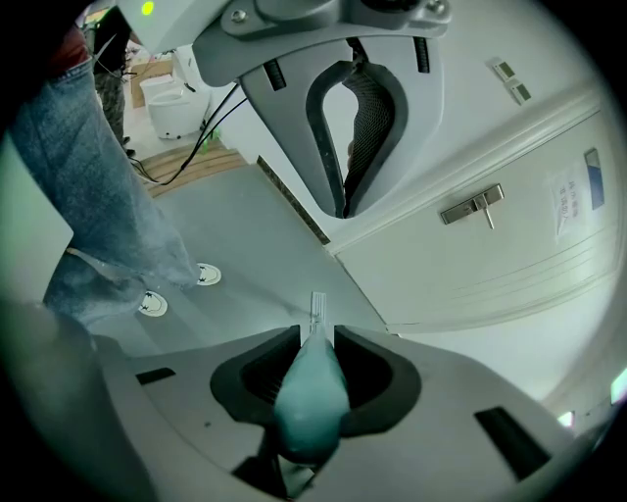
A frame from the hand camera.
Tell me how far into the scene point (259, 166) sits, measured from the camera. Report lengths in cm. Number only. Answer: 126.8
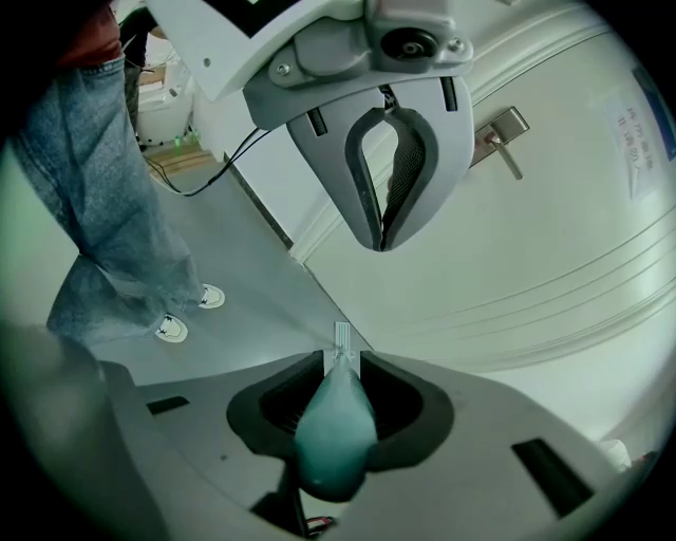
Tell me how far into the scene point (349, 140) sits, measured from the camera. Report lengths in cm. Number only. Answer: 6.8
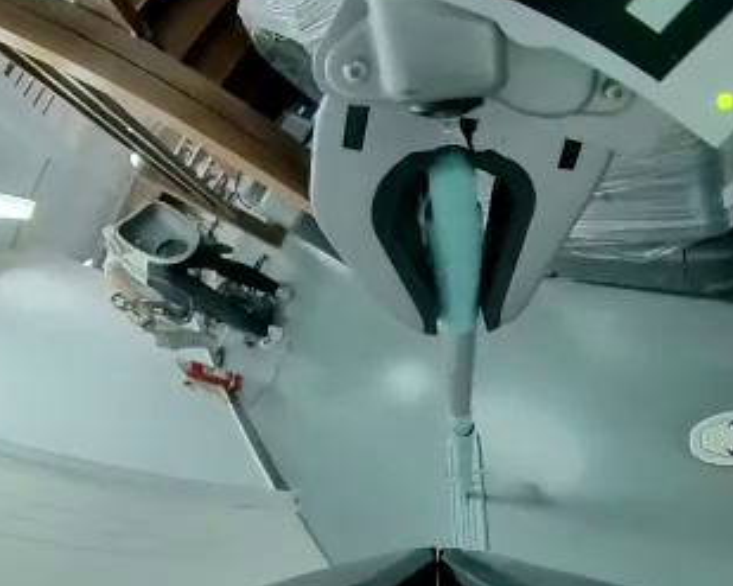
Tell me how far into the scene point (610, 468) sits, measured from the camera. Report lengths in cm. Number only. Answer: 71.6
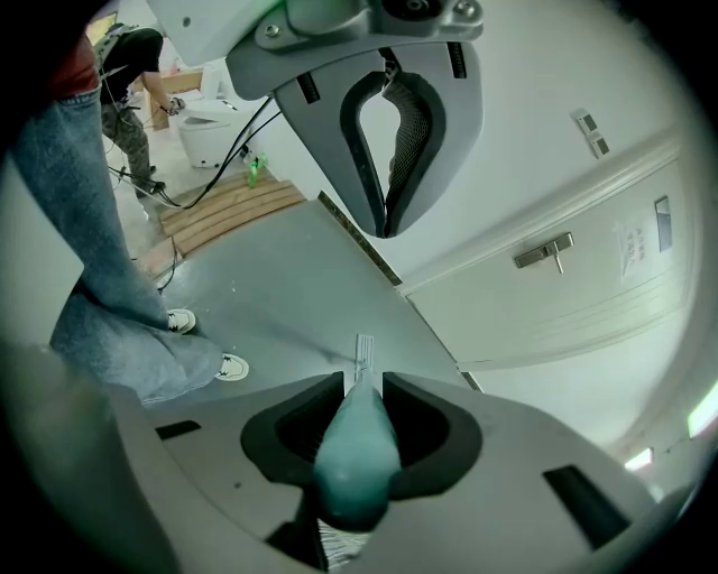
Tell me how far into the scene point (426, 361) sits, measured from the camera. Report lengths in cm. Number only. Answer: 140.6
